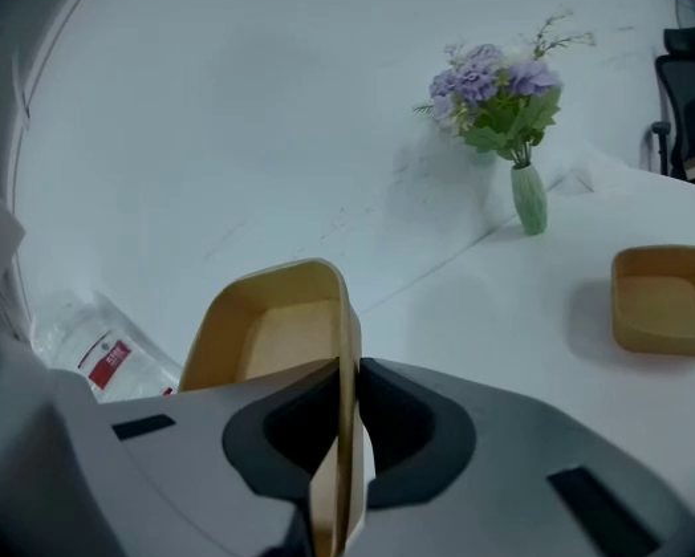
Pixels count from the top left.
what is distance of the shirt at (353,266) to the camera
No shirt visible

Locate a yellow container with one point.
(275,328)

